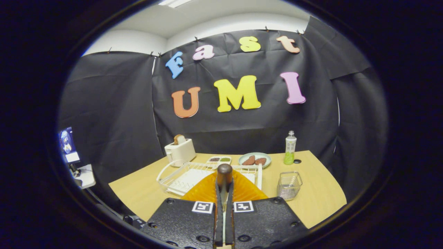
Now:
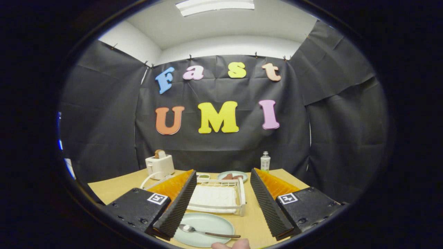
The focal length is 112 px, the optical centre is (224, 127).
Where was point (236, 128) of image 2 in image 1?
[257, 103]
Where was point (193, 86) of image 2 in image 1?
[205, 65]
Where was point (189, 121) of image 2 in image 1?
[206, 101]
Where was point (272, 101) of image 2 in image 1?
[295, 74]
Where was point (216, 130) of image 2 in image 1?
[236, 107]
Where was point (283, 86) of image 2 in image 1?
[304, 59]
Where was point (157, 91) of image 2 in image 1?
[170, 76]
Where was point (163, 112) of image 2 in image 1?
[180, 95]
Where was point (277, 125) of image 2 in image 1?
[302, 99]
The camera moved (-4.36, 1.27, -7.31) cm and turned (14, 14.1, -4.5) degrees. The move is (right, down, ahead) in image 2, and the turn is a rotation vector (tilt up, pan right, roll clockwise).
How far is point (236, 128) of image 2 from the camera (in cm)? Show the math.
Same point in image 1: (257, 103)
Lens distortion: too large to triangulate
Depth ≈ 96.6 cm
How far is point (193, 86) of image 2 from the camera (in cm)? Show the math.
Same point in image 1: (205, 65)
Lens distortion: too large to triangulate
Depth ≈ 102.2 cm
